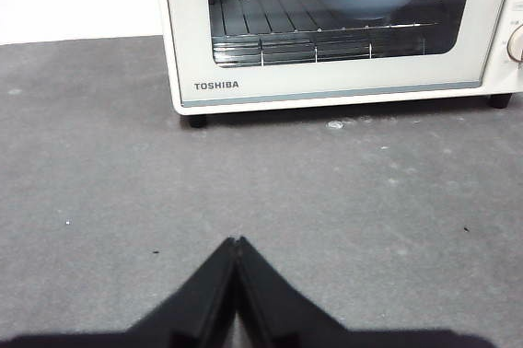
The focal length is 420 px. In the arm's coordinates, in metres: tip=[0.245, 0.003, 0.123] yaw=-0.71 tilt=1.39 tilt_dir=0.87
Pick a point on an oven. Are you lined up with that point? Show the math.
Oven: pixel (330, 22)
Spot straight below the gripper: below the image
Error right in the image ~ 0.082 m
Error up in the image ~ 0.291 m
Image right, in the arm's axes = (cos(yaw), sin(yaw)) = (cos(-0.71), sin(-0.71)) = (0.758, -0.652)
Image up, in the arm's axes = (-sin(yaw), cos(yaw)) = (0.652, 0.758)
Move = error right * image right + error up * image up = 0.082 * (0.758, -0.652) + 0.291 * (0.652, 0.758) = (0.252, 0.167) m
Target = tip + move = (0.245, 0.003) + (0.252, 0.167) = (0.497, 0.170) m
Length of the move = sqrt(0.252**2 + 0.167**2) = 0.302 m
Lined up (within 0.02 m)? 0.302 >= 0.02, so no
